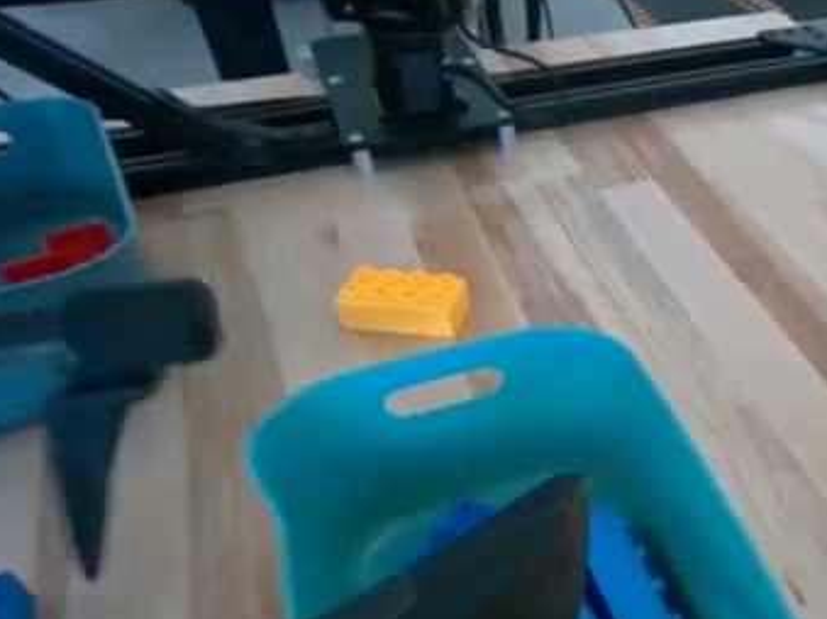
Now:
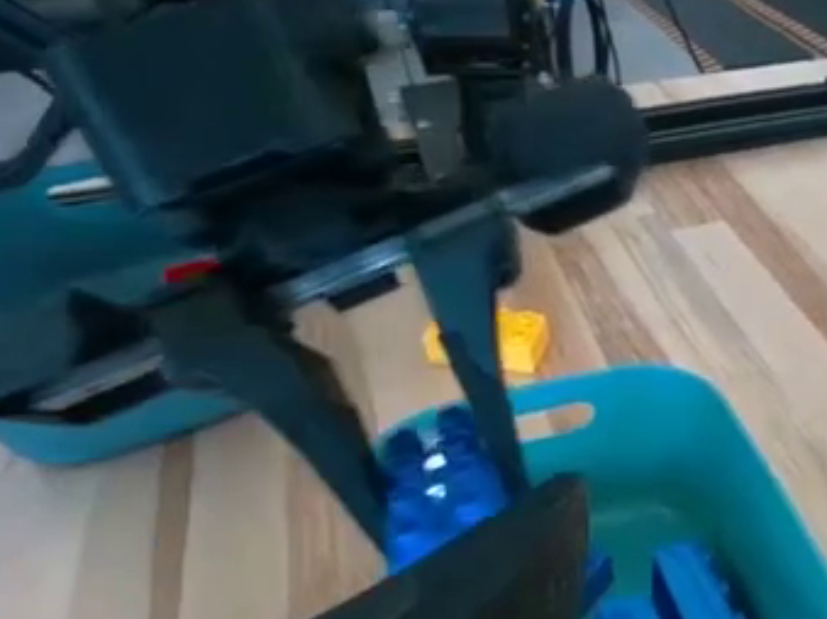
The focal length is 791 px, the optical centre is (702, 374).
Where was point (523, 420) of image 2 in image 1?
[434, 385]
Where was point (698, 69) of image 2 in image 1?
[631, 24]
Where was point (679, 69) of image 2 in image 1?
[611, 24]
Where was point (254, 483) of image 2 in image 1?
[152, 458]
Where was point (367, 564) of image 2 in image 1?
[270, 537]
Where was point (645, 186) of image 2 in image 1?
[573, 144]
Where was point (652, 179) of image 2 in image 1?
[581, 136]
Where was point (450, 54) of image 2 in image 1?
[357, 6]
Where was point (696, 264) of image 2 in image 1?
[624, 223]
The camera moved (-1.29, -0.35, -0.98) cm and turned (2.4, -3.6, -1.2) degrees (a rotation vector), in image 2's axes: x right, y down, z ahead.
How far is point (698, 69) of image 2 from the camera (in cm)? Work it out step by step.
In image 1: (631, 24)
Lens distortion: small
Without the rotation = (631, 24) rotated by (-2.4, 3.6, 1.2) degrees = (689, 63)
Parallax in x = 689 − 698 = -9 px, too small to triangulate
Depth ≈ 320.9 cm
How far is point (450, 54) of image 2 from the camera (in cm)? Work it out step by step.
In image 1: (357, 6)
Lens distortion: small
Without the rotation = (357, 6) rotated by (-2.4, 3.6, 1.2) degrees = (427, 48)
Parallax in x = 427 − 450 = -23 px
Pixels from centre = 427 − 702 = -275 px
Depth = (focal length × move right − pixels from centre × move ahead) / parallax = (791 × (-1.29) − (-275) × (-0.98)) / (-23) = (-1020.39 − 269.5) / (-23) = -1289.89 / (-23) = 56.1 cm
